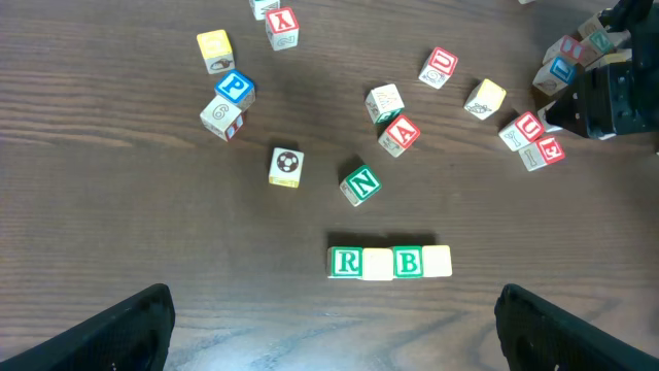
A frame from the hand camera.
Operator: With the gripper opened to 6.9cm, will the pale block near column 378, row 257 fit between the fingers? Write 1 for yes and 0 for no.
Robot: 1
